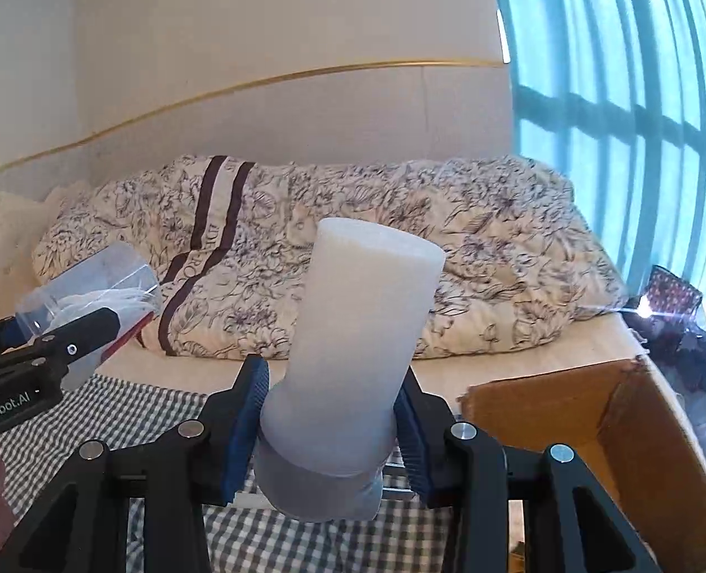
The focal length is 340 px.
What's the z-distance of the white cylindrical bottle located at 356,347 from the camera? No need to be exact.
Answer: 9 centimetres
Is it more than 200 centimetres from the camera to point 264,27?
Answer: no
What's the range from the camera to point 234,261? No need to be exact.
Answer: 84 centimetres
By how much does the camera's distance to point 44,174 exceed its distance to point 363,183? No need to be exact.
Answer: 22 centimetres
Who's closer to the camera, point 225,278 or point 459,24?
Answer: point 225,278
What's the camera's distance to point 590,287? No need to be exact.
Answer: 50 centimetres
